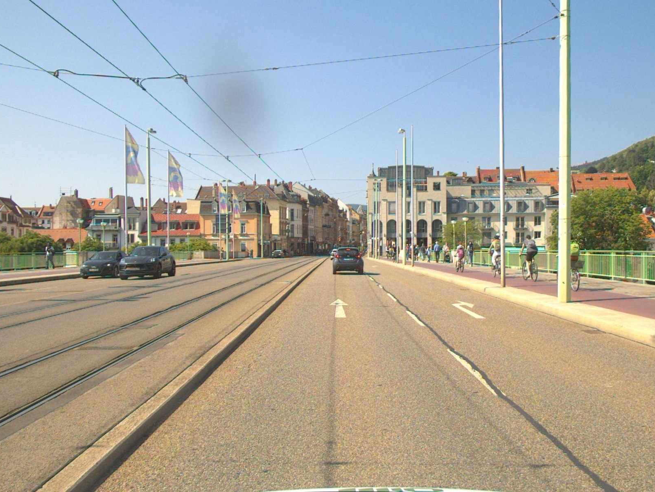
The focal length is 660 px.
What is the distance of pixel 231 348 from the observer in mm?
9593

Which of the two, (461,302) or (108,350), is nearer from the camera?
(108,350)

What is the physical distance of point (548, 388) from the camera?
23.5 feet

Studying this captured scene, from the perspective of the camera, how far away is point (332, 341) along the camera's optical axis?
1059 centimetres

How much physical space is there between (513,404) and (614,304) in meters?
9.40

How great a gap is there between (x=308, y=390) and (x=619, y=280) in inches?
757

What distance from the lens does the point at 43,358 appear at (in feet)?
28.9

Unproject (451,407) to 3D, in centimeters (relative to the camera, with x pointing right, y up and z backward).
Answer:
(119, -147, -628)

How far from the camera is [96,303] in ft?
56.3

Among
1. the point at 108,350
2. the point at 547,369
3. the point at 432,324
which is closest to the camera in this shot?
the point at 547,369

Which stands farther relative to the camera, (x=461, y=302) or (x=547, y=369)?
(x=461, y=302)

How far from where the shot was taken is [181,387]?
676cm

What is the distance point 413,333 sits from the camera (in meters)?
11.5

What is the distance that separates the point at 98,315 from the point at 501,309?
367 inches

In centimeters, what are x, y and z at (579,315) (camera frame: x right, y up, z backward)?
(523, -138, -1350)

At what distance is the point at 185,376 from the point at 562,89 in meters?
12.4

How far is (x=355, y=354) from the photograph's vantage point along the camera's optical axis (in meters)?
9.37

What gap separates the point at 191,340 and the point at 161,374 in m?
2.63

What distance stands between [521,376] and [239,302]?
33.5 feet

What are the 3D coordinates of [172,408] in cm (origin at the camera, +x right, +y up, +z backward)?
(-143, -142, -617)

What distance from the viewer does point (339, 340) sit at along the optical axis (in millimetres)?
10770

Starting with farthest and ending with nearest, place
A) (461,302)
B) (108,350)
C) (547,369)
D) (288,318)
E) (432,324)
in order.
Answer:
1. (461,302)
2. (288,318)
3. (432,324)
4. (108,350)
5. (547,369)

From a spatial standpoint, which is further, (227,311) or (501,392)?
(227,311)
